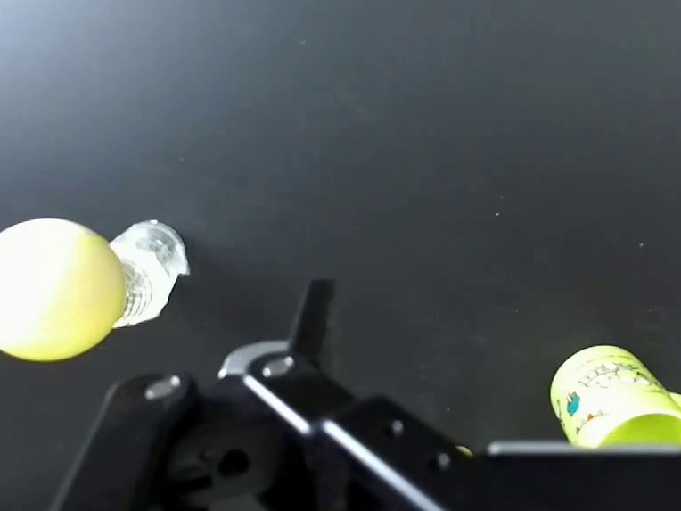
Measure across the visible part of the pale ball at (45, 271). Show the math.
Physical span: about 7.2 cm
Opposite edges: (45, 218), (45, 360)
Apparent span = 360 - 218 = 142 px
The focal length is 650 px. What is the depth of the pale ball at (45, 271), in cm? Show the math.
Distance = focal length * physical span / apparent span = 650 * 7.2 / 142 = 33.0 cm
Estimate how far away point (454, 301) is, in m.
0.526
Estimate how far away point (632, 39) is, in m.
0.469
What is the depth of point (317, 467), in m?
0.096
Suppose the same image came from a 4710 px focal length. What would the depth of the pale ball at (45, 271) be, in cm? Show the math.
Distance = focal length * physical span / apparent span = 4710 * 7.2 / 142 = 238.8 cm
